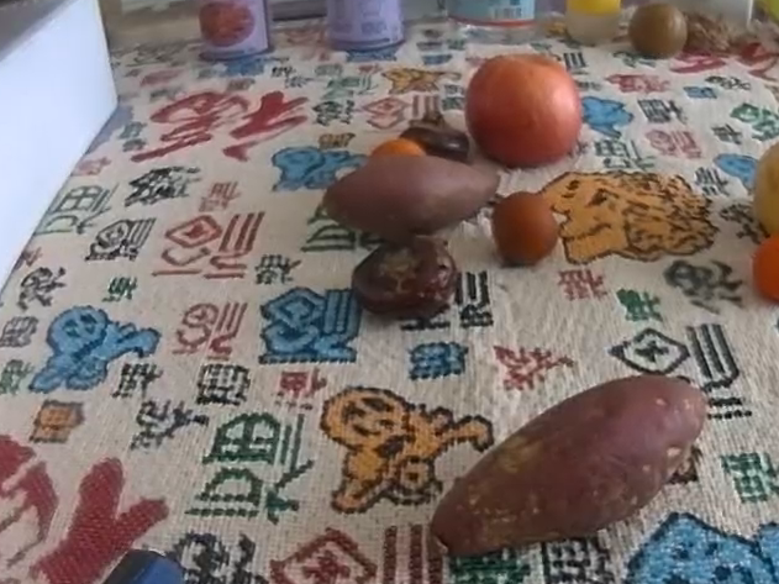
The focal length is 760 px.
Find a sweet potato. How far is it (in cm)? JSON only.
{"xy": [590, 458], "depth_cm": 21.1}
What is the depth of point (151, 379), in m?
0.28
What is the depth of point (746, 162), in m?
0.43
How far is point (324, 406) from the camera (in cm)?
27.3
